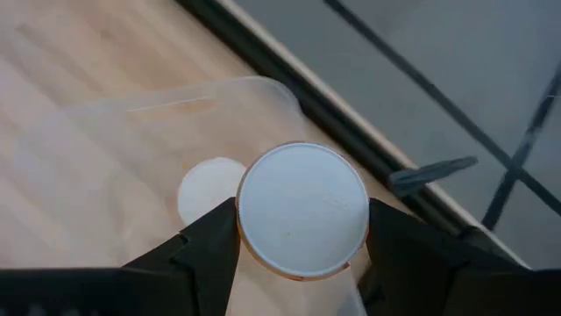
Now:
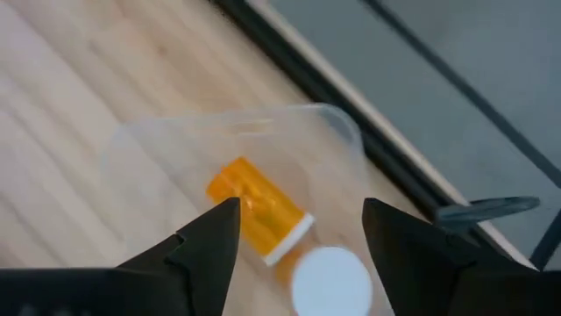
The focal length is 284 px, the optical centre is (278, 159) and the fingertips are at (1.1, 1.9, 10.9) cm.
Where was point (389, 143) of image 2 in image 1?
[333, 107]
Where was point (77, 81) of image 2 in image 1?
[10, 68]
